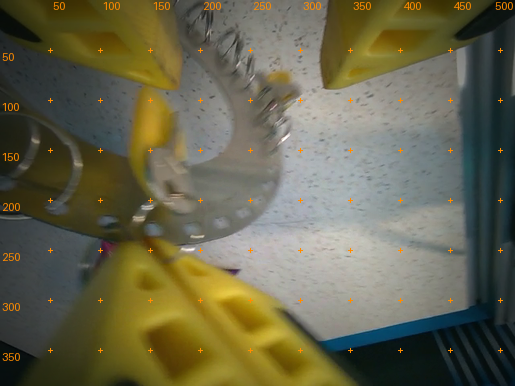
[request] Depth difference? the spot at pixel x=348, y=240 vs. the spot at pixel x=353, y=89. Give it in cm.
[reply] 11.5
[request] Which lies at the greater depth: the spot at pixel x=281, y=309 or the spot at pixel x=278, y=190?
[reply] spot at pixel x=278, y=190
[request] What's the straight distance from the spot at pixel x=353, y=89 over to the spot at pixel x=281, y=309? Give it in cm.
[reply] 22.2
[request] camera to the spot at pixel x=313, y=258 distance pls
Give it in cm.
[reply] 38.7
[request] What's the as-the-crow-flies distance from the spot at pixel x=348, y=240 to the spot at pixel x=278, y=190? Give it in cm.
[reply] 11.5
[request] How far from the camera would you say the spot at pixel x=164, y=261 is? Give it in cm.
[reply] 6.6
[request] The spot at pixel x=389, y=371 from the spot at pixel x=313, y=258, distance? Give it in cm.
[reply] 29.9
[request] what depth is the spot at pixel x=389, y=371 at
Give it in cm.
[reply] 52.1
